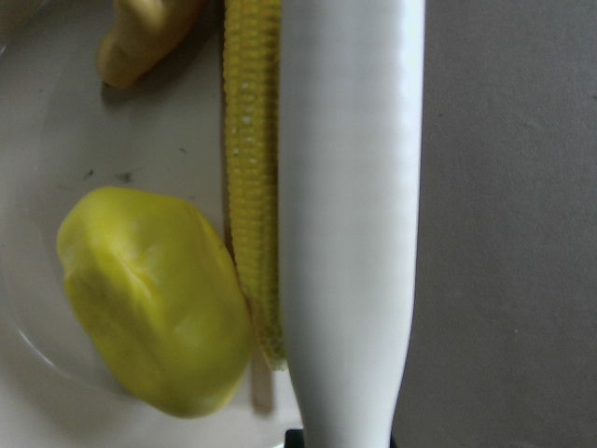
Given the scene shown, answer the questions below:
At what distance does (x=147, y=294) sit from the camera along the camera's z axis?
142 mm

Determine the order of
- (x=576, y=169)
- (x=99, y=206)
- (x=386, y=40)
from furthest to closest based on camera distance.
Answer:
(x=576, y=169), (x=99, y=206), (x=386, y=40)

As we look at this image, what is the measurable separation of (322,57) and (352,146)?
2.1cm

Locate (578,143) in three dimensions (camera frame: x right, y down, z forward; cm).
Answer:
(12.3, -3.5, 18.9)

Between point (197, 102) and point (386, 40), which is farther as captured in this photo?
point (197, 102)

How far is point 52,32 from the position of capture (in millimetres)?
204

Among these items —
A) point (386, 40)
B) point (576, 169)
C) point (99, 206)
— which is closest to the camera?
point (386, 40)

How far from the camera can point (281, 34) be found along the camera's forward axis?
0.11 m

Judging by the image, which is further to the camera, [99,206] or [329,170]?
[99,206]

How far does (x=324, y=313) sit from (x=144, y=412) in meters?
0.15

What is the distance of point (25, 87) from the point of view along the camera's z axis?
20.8cm

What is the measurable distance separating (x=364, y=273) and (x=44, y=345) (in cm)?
19.3

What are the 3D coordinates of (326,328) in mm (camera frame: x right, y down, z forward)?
(6, 24, 98)

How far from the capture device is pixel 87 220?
0.15m

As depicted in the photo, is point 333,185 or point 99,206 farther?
point 99,206

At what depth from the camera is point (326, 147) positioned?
0.10 m

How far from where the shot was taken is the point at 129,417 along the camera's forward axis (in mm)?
209

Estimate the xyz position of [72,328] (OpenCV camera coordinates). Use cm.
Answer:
(-11.3, 5.2, 21.4)

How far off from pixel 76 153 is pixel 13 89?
0.145 feet

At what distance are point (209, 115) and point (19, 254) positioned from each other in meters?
0.12

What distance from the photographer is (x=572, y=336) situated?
7.51 inches

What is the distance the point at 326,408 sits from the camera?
0.10m

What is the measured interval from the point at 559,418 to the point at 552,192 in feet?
0.33
